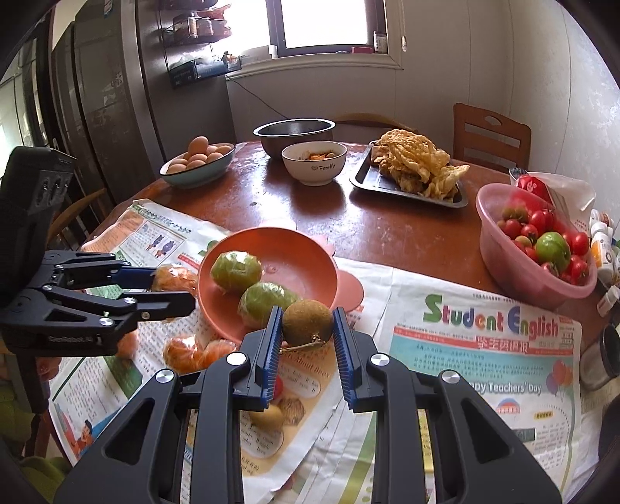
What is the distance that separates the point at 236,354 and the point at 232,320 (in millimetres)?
137

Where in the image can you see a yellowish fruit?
(267, 415)

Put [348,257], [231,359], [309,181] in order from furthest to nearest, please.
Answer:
[309,181]
[348,257]
[231,359]

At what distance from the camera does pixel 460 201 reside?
1.033 ft

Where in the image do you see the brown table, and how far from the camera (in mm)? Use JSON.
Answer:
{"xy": [310, 209], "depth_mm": 352}

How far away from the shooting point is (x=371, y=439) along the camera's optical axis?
0.131 meters

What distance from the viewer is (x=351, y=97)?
97.1cm

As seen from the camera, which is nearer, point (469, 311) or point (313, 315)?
point (313, 315)

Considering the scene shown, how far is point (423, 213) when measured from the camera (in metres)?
0.328

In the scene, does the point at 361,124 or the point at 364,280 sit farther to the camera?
the point at 361,124

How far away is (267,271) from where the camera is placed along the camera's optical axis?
259 millimetres

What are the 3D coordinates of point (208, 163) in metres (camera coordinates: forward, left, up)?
(0.419, 0.196, 0.185)

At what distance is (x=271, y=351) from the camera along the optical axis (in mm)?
88

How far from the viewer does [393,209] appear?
0.339 metres

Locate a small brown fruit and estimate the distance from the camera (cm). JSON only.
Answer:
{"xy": [308, 322], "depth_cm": 10.8}

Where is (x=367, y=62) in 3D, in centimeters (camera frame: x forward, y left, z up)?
(81.9, -28.5, 91.6)

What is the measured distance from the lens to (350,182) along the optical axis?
0.408 m

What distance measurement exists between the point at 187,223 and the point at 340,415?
0.341 meters

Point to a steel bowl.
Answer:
[295,134]

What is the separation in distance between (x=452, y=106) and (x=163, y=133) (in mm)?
1315

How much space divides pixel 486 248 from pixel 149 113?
1.035 m
